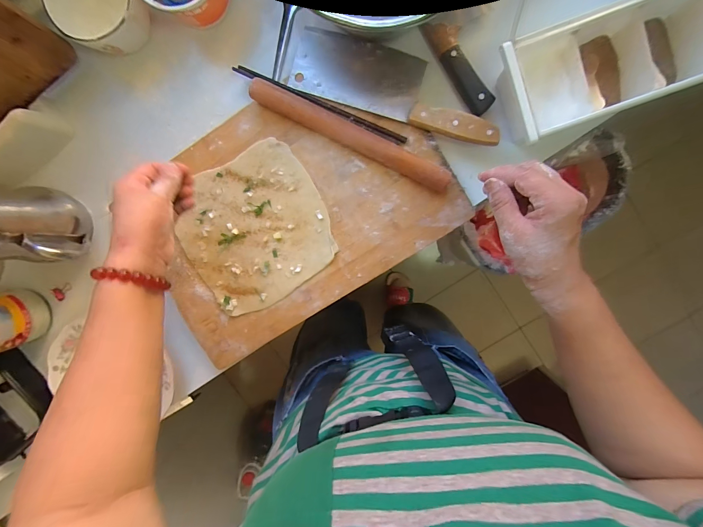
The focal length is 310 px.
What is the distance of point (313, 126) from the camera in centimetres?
41.5

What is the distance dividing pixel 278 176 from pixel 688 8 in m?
0.55

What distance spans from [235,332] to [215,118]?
316 millimetres

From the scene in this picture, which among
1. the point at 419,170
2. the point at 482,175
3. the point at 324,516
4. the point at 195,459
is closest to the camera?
the point at 324,516

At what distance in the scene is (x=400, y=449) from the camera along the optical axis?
220 millimetres

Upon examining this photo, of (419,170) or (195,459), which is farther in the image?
(195,459)

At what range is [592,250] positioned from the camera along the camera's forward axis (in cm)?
171.9

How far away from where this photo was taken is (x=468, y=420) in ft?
0.82

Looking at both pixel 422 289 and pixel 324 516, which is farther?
pixel 422 289

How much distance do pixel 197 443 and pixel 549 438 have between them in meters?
1.14

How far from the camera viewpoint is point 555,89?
1.287 feet

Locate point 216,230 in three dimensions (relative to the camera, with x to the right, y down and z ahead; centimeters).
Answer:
(-19.6, -4.7, 45.6)

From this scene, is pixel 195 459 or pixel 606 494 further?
pixel 195 459

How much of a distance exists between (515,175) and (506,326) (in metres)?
1.11

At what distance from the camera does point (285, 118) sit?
0.42m

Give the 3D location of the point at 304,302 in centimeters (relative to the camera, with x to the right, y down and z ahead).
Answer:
(-6.9, 5.8, 46.1)

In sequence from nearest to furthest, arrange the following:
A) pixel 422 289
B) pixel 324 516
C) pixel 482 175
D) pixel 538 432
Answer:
pixel 324 516 < pixel 538 432 < pixel 482 175 < pixel 422 289

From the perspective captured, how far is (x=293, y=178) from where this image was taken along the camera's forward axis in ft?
1.43

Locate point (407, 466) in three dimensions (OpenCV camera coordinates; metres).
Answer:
(0.038, 0.136, 0.210)

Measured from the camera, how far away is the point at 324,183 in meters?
0.44

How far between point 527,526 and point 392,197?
1.170 ft

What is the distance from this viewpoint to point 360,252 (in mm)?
445

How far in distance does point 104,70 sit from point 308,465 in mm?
563
